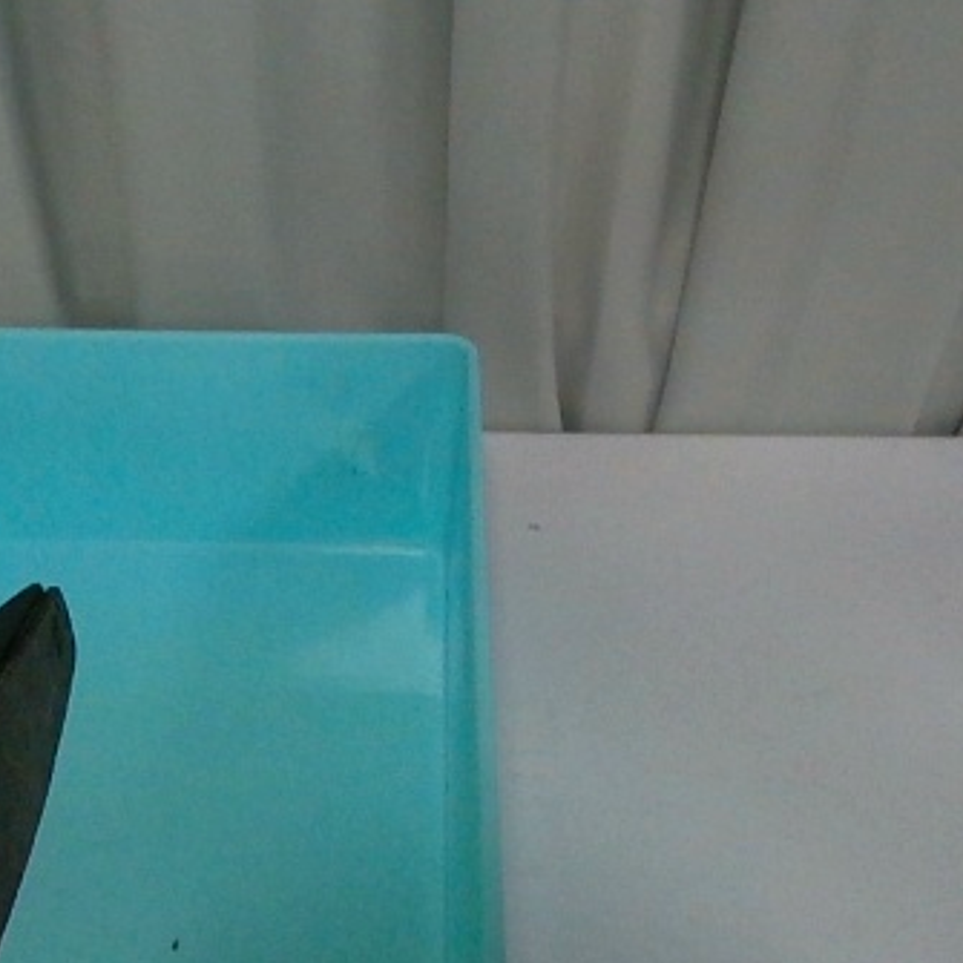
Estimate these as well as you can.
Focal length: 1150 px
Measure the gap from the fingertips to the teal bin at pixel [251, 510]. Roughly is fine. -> I estimate 0.38 metres.
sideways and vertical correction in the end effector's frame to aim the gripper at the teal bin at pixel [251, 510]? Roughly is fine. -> It's 0.07 metres left and 0.22 metres down.
